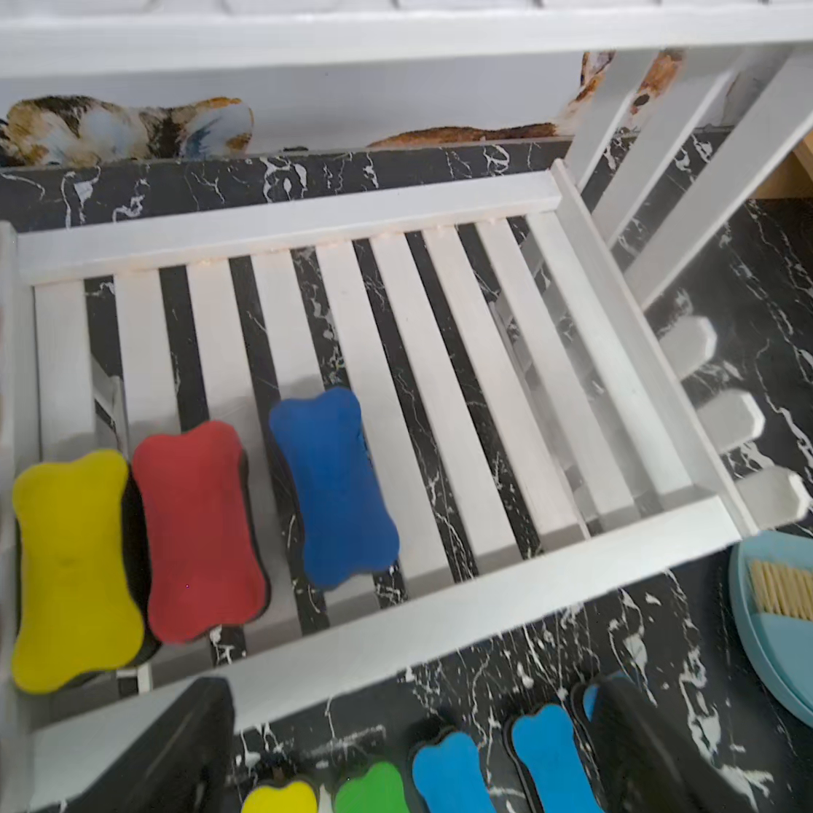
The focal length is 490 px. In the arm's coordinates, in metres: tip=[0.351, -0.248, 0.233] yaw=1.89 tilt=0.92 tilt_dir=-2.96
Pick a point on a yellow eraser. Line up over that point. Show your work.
Yellow eraser: pixel (278, 811)
Spot straight below the gripper: (376, 690)
Gap right in the picture ≈ -0.036 m
Gap up in the picture ≈ -0.055 m
Picture right, in the arm's axes = (cos(yaw), sin(yaw)) = (cos(1.89), sin(1.89)) = (-0.314, 0.949)
Picture up, in the arm's axes = (-sin(yaw), cos(yaw)) = (-0.949, -0.314)
Move = gap right * picture right + gap up * picture up = -0.036 * (-0.314, 0.949) + (-0.055) * (-0.949, -0.314) = (0.063, -0.017) m
New position = tip + move = (0.351, -0.248) + (0.063, -0.017) = (0.414, -0.265) m
Length of the move = sqrt(0.063^2 + (-0.017)^2) = 0.065 m
Lined up before moving (within 0.02 m)? 0.065 >= 0.02, so no
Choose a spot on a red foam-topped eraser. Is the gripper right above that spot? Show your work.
Red foam-topped eraser: pixel (210, 587)
Spot straight below the gripper: (376, 690)
Gap right in the picture ≈ -0.058 m
Gap up in the picture ≈ 0.030 m
Picture right, in the arm's axes = (cos(yaw), sin(yaw)) = (cos(1.89), sin(1.89)) = (-0.314, 0.949)
Picture up, in the arm's axes = (-sin(yaw), cos(yaw)) = (-0.949, -0.314)
Move = gap right * picture right + gap up * picture up = -0.058 * (-0.314, 0.949) + 0.030 * (-0.949, -0.314) = (-0.010, -0.064) m
New position = tip + move = (0.351, -0.248) + (-0.010, -0.064) = (0.341, -0.312) m
Length of the move = sqrt((-0.010)^2 + (-0.064)^2) = 0.065 m
Lined up (within 0.02 m)? 0.065 >= 0.02, so no
